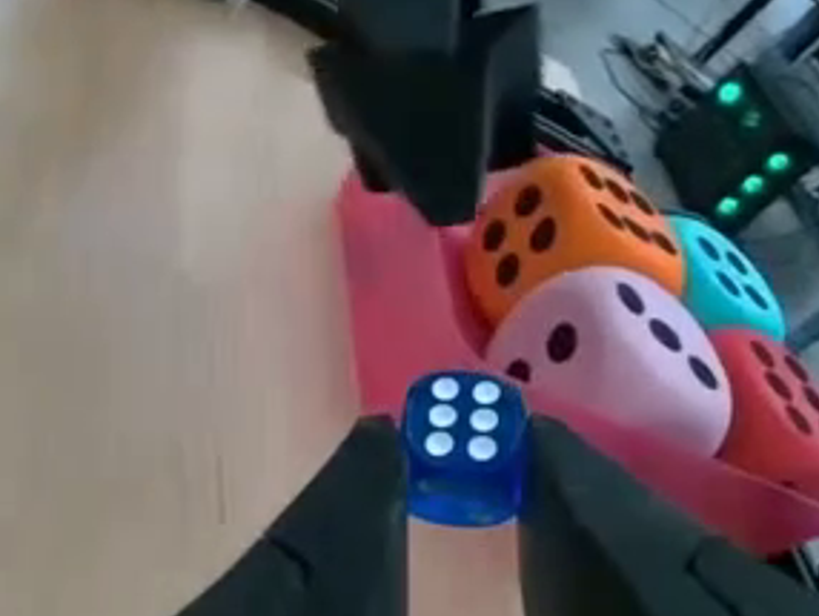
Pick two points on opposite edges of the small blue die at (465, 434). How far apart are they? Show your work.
Actual size ≈ 1.8 cm
Edges: (465, 371), (465, 525)
Size in the image = 525 - 371 = 154 px
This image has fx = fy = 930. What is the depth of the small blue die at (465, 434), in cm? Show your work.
Distance = focal length * actual size / size in the image = 930 * 1.8 / 154 = 10.9 cm
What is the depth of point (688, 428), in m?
0.374
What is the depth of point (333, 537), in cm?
7.4
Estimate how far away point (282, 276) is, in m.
0.398
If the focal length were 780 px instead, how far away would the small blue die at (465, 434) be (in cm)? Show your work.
Distance = focal length * actual size / size in the image = 780 * 1.8 / 154 = 9.1 cm
